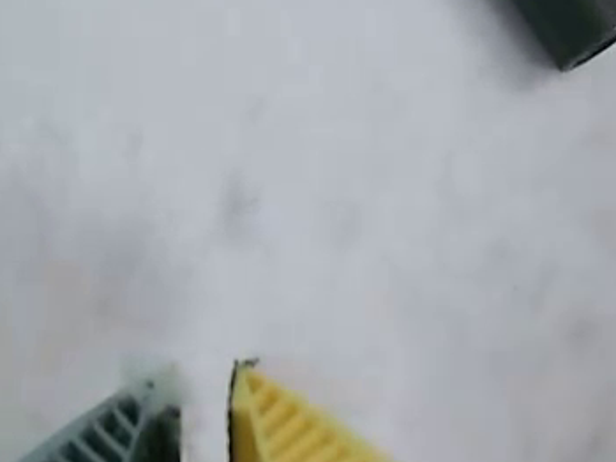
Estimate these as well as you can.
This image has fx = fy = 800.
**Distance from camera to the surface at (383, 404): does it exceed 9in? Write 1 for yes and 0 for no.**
0

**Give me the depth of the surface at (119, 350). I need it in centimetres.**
About 17.2cm from the camera.

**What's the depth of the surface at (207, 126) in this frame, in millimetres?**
About 184mm.

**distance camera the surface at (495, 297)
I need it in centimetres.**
It's about 18.3cm away.

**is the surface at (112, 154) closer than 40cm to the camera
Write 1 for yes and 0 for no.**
1

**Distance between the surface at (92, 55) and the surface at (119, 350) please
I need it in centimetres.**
Close to 7.0cm.

